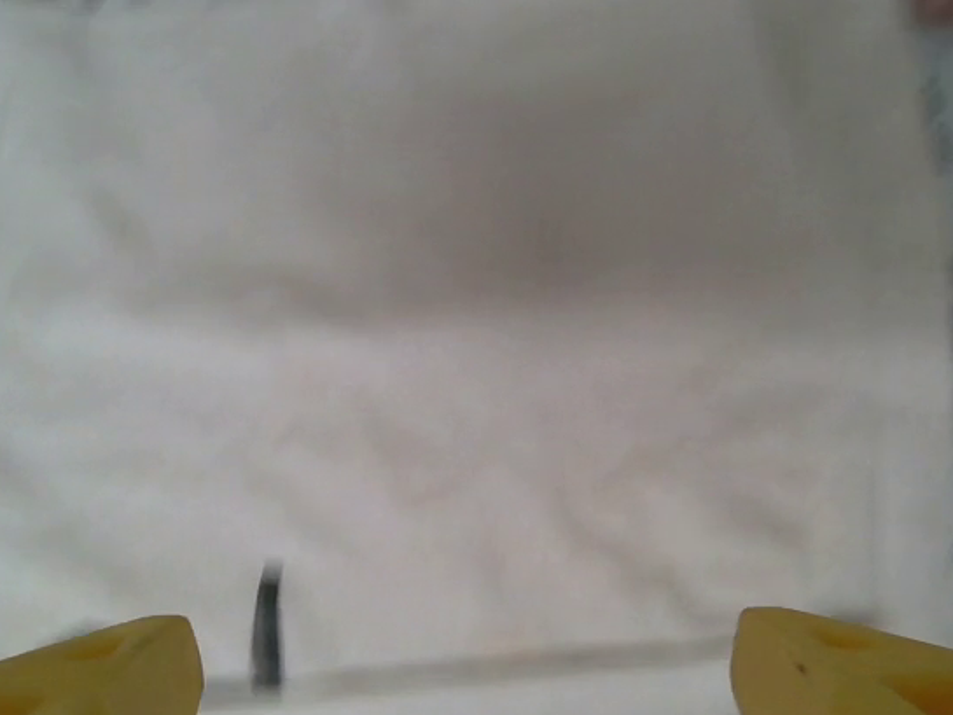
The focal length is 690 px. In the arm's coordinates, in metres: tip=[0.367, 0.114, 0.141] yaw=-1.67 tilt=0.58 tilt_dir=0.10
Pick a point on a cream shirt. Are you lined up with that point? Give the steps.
Cream shirt: at (453, 317)
Spot straight below the gripper: (514, 545)
Offset right in the image ≈ -0.018 m
Offset up in the image ≈ 0.075 m
Image right, in the arm's axes = (cos(yaw), sin(yaw)) = (cos(-1.67), sin(-1.67)) = (-0.099, -0.995)
Image up, in the arm's axes = (-sin(yaw), cos(yaw)) = (0.995, -0.099)
Move = offset right * image right + offset up * image up = -0.018 * (-0.099, -0.995) + 0.075 * (0.995, -0.099) = (0.076, 0.010) m
Goal = tip + move = (0.367, 0.114) + (0.076, 0.010) = (0.443, 0.124) m
Length of the move = sqrt(0.076^2 + 0.010^2) = 0.077 m
Lined up (within 0.02 m)? 0.077 >= 0.02, so no
